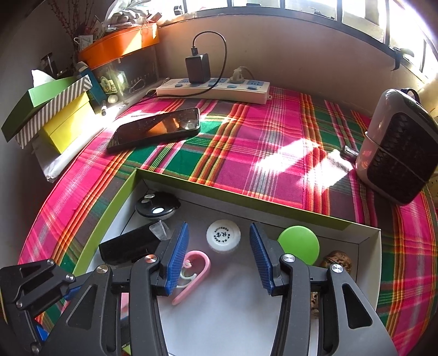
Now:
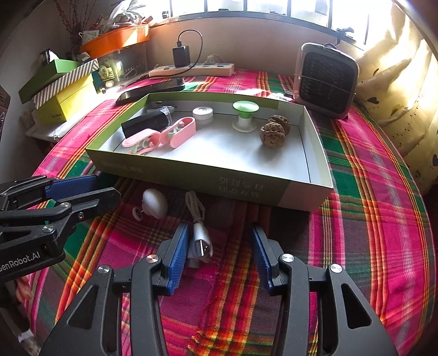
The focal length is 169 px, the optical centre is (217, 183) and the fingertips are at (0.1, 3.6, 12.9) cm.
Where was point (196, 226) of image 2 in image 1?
out of view
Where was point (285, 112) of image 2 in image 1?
[349, 233]
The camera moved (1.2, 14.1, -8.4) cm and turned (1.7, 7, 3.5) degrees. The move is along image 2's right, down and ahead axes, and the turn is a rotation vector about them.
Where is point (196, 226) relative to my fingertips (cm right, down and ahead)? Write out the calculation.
Match in image 1: out of view, so can't triangulate
Depth by eye: about 11.9 cm
Right of the camera = (x - centre x) * depth / focal length = (196 - 217) * 11.9 / 169 = -1.5 cm
Down from the camera = (y - centre y) * depth / focal length = (226 - 183) * 11.9 / 169 = 3.0 cm
From the fingertips = (right, down, depth) - fingertips = (-1.5, 3.0, 11.9) - (0.1, 3.6, 12.9) = (-1.6, -0.6, -1.0) cm
Would the fingertips close on that exact spot? yes
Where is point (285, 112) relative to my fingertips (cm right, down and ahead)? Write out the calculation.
Match in image 1: (349, 233)
Lens distortion: too large to triangulate
Depth by eye: about 20.8 cm
Right of the camera: about 9.4 cm
Down from the camera: about -9.9 cm
From the fingertips = (right, down, depth) - fingertips = (9.4, -9.9, 20.8) - (0.1, 3.6, 12.9) = (9.3, -13.5, 7.9) cm
Would the fingertips close on that exact spot? no
